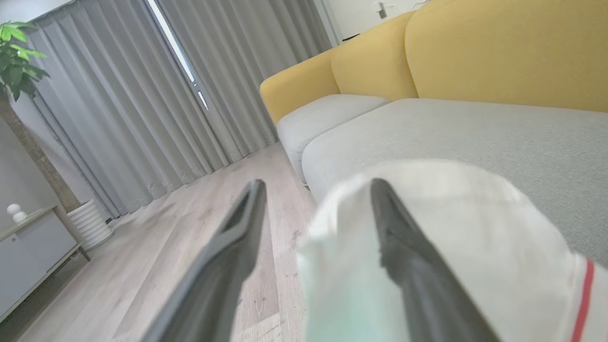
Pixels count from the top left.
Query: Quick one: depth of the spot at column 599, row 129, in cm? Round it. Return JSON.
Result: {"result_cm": 48}
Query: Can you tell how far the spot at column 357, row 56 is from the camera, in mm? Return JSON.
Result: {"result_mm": 1763}
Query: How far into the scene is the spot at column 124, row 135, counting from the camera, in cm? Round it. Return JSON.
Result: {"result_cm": 311}
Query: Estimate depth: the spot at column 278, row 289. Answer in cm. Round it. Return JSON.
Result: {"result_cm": 106}
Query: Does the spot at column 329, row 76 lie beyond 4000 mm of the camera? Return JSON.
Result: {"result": false}
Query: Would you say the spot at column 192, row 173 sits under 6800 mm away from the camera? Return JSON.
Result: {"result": true}
